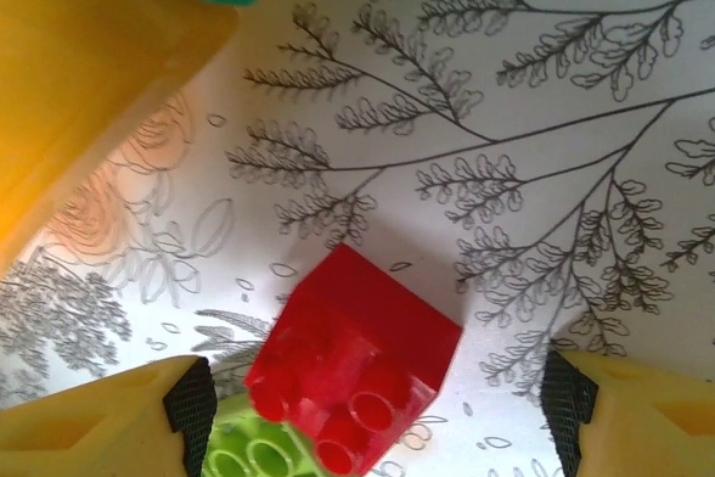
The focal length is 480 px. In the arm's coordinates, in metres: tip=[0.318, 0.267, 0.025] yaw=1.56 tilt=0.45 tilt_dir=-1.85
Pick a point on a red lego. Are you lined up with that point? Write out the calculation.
Red lego: at (353, 371)
Going straight down, the gripper lands at: (380, 374)
Gap right in the image ≈ -0.003 m
Gap up in the image ≈ 0.002 m
Image right, in the arm's axes = (cos(yaw), sin(yaw)) = (cos(1.56), sin(1.56)) = (0.011, 1.000)
Image up, in the arm's axes = (-sin(yaw), cos(yaw)) = (-1.000, 0.011)
Move = gap right · image right + gap up · image up = -0.003 · (0.011, 1.000) + 0.002 · (-1.000, 0.011) = (-0.002, -0.003) m
New position = tip + move = (0.318, 0.267) + (-0.002, -0.003) = (0.316, 0.264) m
Distance to move = √((-0.002)² + (-0.003)²) = 0.004 m
Lined up (within 0.02 m)? 0.004 < 0.02, so yes
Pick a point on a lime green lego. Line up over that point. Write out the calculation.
Lime green lego: at (255, 456)
Going straight down, the gripper lands at: (380, 374)
Gap right in the image ≈ -0.034 m
Gap up in the image ≈ -0.036 m
Image right, in the arm's axes = (cos(yaw), sin(yaw)) = (cos(1.56), sin(1.56)) = (0.011, 1.000)
Image up, in the arm's axes = (-sin(yaw), cos(yaw)) = (-1.000, 0.011)
Move = gap right · image right + gap up · image up = -0.034 · (0.011, 1.000) + (-0.036) · (-1.000, 0.011) = (0.036, -0.034) m
New position = tip + move = (0.318, 0.267) + (0.036, -0.034) = (0.354, 0.233) m
Distance to move = √(0.036² + (-0.034)²) = 0.050 m
Lined up before the move (within 0.02 m)? 0.050 ≥ 0.02, so no
